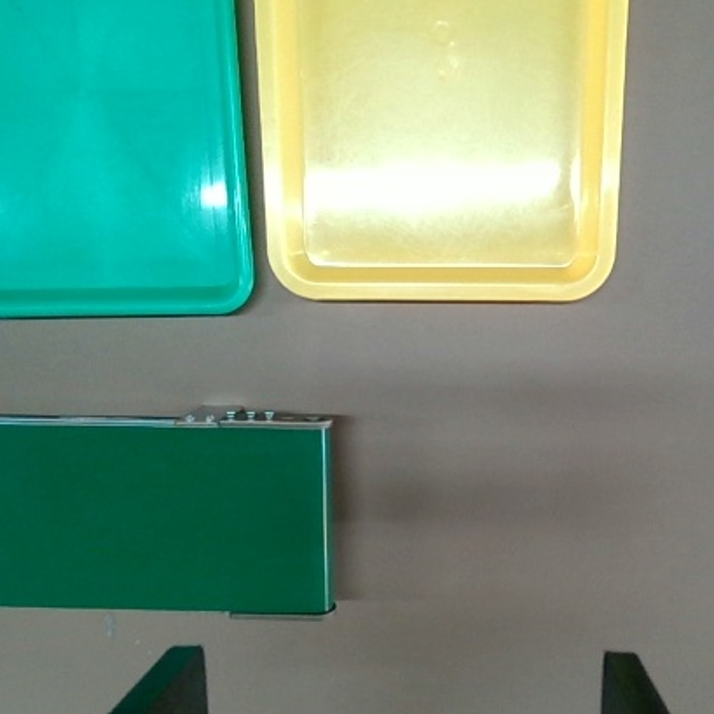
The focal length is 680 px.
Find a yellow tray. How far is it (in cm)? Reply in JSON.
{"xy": [440, 131], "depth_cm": 51.9}
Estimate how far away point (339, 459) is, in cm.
57.4
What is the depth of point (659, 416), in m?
0.566
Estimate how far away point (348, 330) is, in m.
0.551
